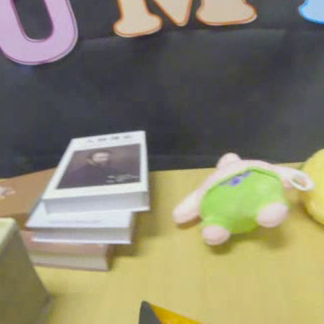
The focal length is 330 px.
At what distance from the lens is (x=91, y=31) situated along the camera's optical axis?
79.9 cm

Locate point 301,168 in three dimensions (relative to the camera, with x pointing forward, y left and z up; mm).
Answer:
(618, -286, -9)

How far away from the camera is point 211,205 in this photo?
51.0 cm

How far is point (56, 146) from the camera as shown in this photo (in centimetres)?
97.7

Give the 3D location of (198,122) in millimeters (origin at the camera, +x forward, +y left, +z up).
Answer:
(895, -104, 123)

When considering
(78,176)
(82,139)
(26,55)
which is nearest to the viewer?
(78,176)

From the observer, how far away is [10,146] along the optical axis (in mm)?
990

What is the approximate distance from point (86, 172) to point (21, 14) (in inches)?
23.78

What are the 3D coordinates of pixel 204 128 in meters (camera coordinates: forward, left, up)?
(0.900, -0.120, 0.105)

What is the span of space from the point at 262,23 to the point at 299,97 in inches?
9.21

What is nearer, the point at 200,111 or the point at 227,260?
the point at 227,260

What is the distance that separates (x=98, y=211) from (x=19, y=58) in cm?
64.7

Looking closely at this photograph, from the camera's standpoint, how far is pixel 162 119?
0.904 metres

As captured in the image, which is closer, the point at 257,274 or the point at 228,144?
the point at 257,274

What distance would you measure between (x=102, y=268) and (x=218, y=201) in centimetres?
21.5

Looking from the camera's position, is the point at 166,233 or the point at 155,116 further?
the point at 155,116

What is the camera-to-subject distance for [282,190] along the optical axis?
492 mm

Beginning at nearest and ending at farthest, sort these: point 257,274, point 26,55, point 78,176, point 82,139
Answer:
1. point 257,274
2. point 78,176
3. point 82,139
4. point 26,55

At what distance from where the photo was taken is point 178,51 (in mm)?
809

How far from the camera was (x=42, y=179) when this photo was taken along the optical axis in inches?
24.91

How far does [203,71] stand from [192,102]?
0.101 meters

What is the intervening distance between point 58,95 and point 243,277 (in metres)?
0.745

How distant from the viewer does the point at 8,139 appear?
3.210 ft
